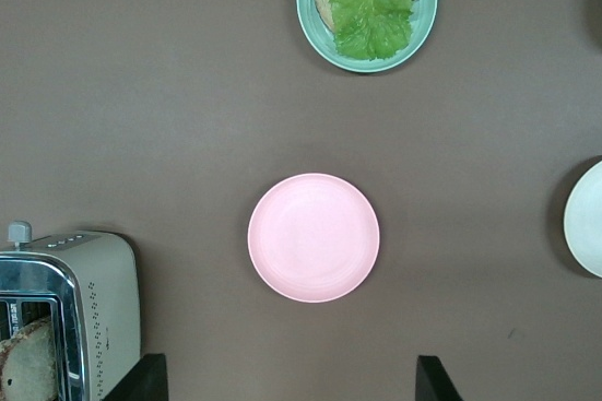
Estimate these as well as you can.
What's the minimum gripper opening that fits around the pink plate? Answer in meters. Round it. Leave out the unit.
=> 0.20
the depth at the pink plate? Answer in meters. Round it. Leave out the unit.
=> 0.65
